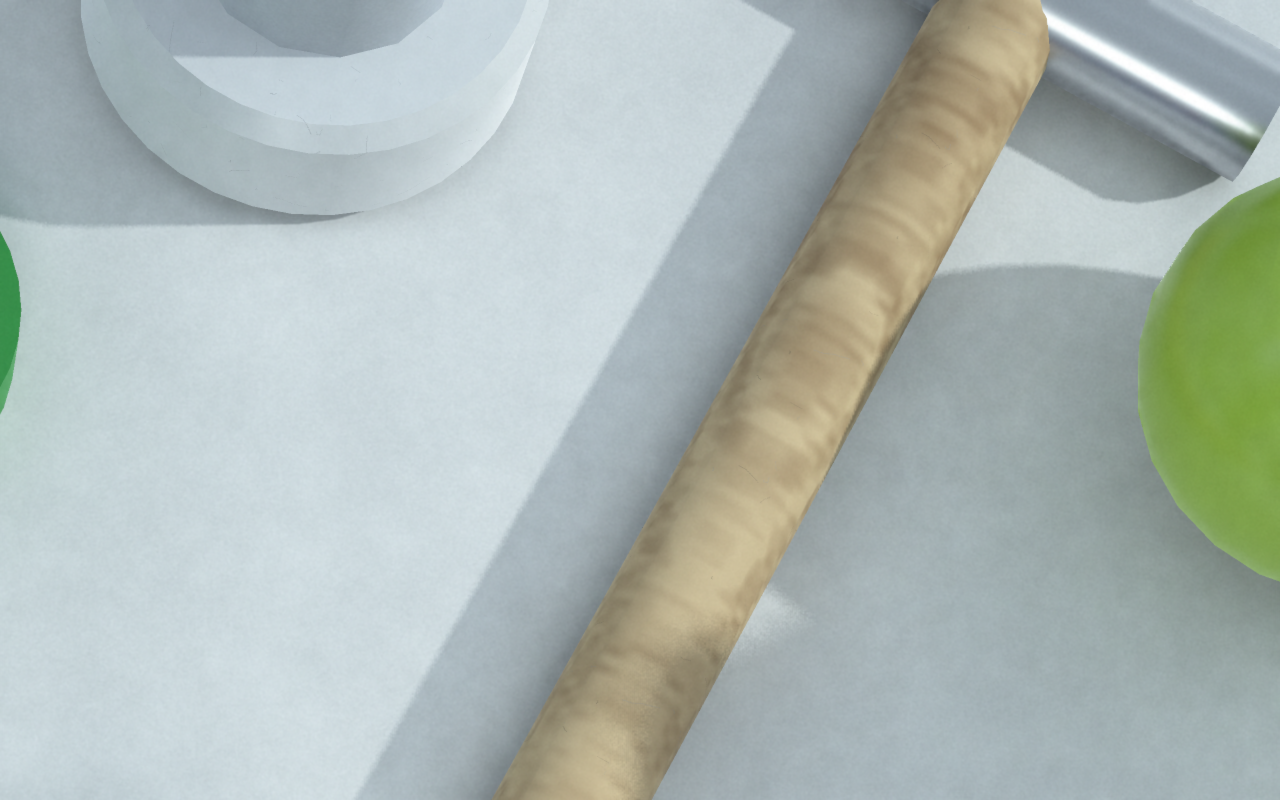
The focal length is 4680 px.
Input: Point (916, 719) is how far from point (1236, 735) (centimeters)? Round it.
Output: 6
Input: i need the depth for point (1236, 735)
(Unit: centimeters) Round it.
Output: 88
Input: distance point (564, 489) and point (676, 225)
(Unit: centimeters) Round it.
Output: 6
